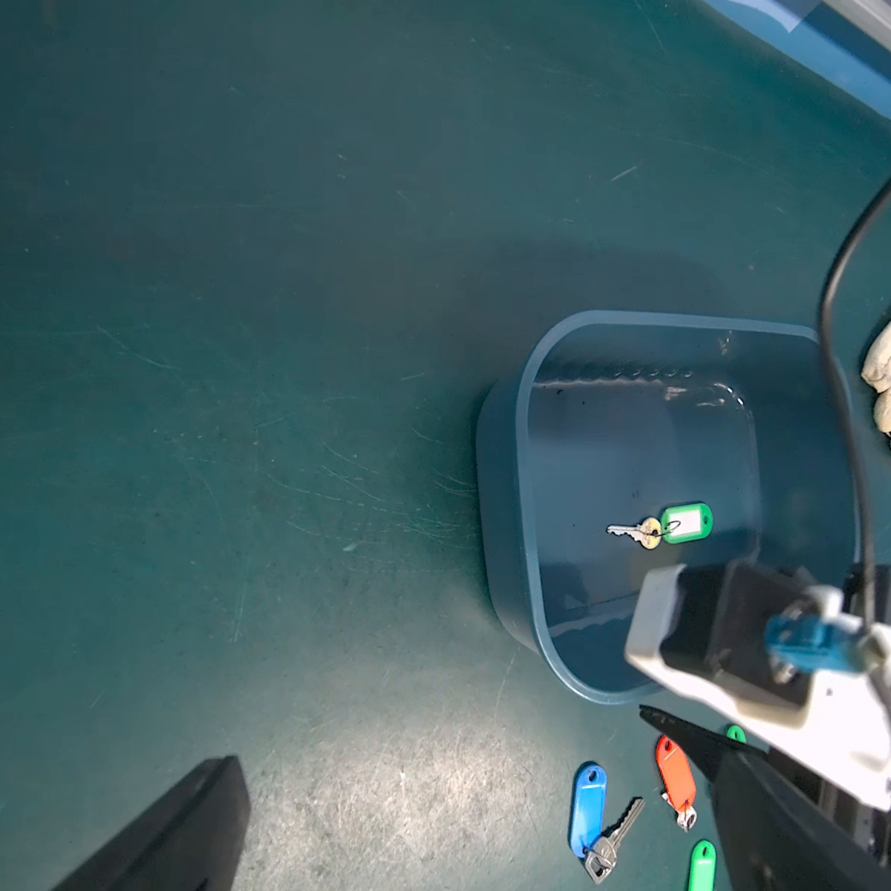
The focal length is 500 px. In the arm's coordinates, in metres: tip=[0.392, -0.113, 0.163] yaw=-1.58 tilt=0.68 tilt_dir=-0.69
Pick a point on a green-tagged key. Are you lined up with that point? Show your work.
Green-tagged key: pixel (684, 521)
Going straight down, the gripper lands at: (333, 600)
Offset right in the picture ≈ 0.219 m
Offset up in the picture ≈ 0.029 m
Picture right, in the arm's axes = (cos(yaw), sin(yaw)) = (cos(-1.58), sin(-1.58)) = (-0.009, -1.000)
Picture up, in the arm's axes = (-sin(yaw), cos(yaw)) = (1.000, -0.009)
Move = offset right · picture right + offset up · picture up = 0.219 · (-0.009, -1.000) + 0.029 · (1.000, -0.009) = (0.027, -0.219) m
Goal = tip + move = (0.392, -0.113) + (0.027, -0.219) = (0.419, -0.332) m
Length of the move = √(0.027² + (-0.219)²) = 0.221 m
Lined up (within 0.02 m)? 0.221 ≥ 0.02, so no
